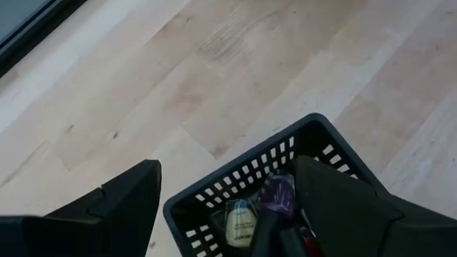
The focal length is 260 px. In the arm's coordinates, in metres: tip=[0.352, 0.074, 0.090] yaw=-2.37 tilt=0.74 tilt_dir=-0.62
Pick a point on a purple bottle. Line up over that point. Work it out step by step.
Purple bottle: at (277, 194)
Spot straight below the gripper: (235, 184)
Gap right in the image ~ 0.027 m
Gap up in the image ~ -0.005 m
Image right, in the arm's axes = (cos(yaw), sin(yaw)) = (cos(-2.37), sin(-2.37)) = (-0.717, -0.697)
Image up, in the arm's axes = (-sin(yaw), cos(yaw)) = (0.697, -0.717)
Move = gap right * image right + gap up * image up = 0.027 * (-0.717, -0.697) + (-0.005) * (0.697, -0.717) = (-0.023, -0.015) m
Goal = tip + move = (0.352, 0.074) + (-0.023, -0.015) = (0.329, 0.059) m
Distance to move = sqrt((-0.023)**2 + (-0.015)**2) = 0.027 m
Lined up before moving (within 0.02 m)? 0.027 >= 0.02, so no
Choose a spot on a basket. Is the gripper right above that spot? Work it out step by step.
Basket: at (281, 175)
Spot straight below the gripper: (235, 184)
Gap right in the image ~ 0.032 m
Gap up in the image ~ 0.007 m
Image right, in the arm's axes = (cos(yaw), sin(yaw)) = (cos(-2.37), sin(-2.37)) = (-0.717, -0.697)
Image up, in the arm's axes = (-sin(yaw), cos(yaw)) = (0.697, -0.717)
Move = gap right * image right + gap up * image up = 0.032 * (-0.717, -0.697) + 0.007 * (0.697, -0.717) = (-0.018, -0.027) m
Goal = tip + move = (0.352, 0.074) + (-0.018, -0.027) = (0.334, 0.047) m
Distance to move = sqrt((-0.018)**2 + (-0.027)**2) = 0.032 m
Lined up (within 0.02 m)? 0.032 >= 0.02, so no
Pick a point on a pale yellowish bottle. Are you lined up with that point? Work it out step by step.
Pale yellowish bottle: at (239, 222)
Spot straight below the gripper: (235, 184)
Gap right in the image ~ 0.001 m
Gap up in the image ~ -0.023 m
Image right, in the arm's axes = (cos(yaw), sin(yaw)) = (cos(-2.37), sin(-2.37)) = (-0.717, -0.697)
Image up, in the arm's axes = (-sin(yaw), cos(yaw)) = (0.697, -0.717)
Move = gap right * image right + gap up * image up = 0.001 * (-0.717, -0.697) + (-0.023) * (0.697, -0.717) = (-0.017, 0.016) m
Goal = tip + move = (0.352, 0.074) + (-0.017, 0.016) = (0.335, 0.090) m
Distance to move = sqrt((-0.017)**2 + 0.016**2) = 0.023 m
Lined up (within 0.02 m)? 0.023 >= 0.02, so no
